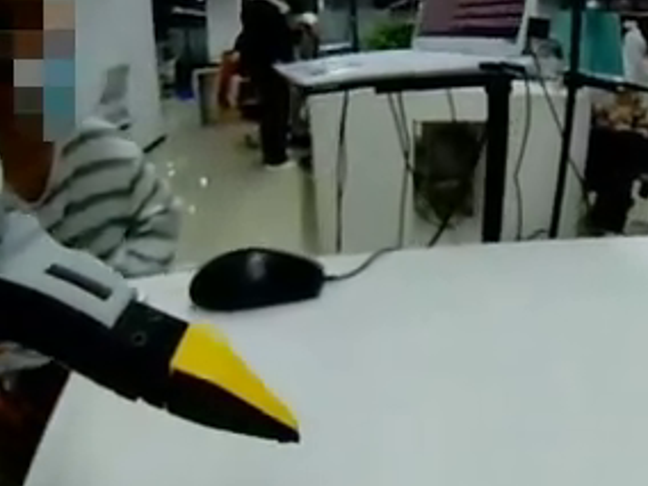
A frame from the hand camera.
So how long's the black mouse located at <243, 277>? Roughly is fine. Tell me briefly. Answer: Around 0.11 m, longest side.
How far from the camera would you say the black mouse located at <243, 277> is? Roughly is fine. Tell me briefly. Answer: Roughly 0.37 m from the viewpoint.
